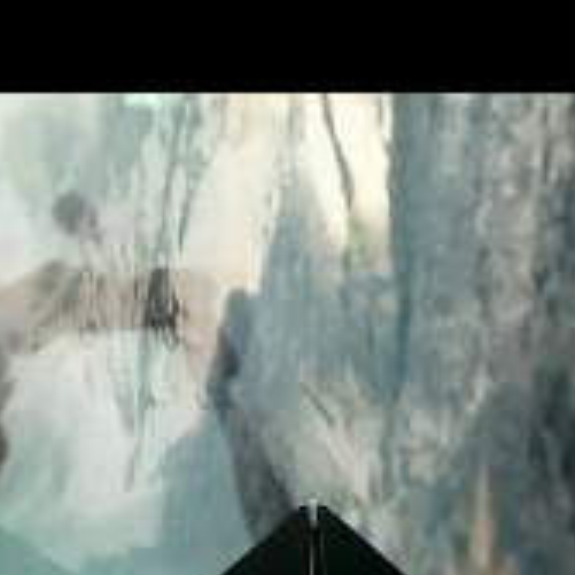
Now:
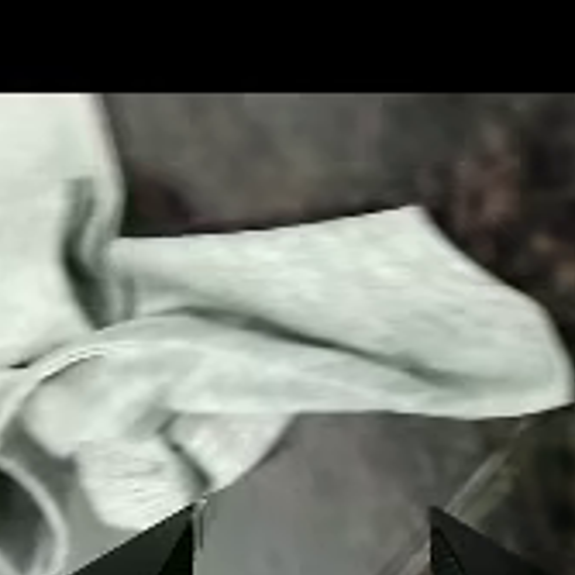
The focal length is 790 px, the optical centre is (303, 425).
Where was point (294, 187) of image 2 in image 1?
out of view
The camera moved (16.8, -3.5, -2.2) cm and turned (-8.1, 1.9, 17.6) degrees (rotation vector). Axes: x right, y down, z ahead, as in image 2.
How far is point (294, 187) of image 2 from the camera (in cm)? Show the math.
In image 1: out of view, so can't triangulate
Depth: about 24.9 cm
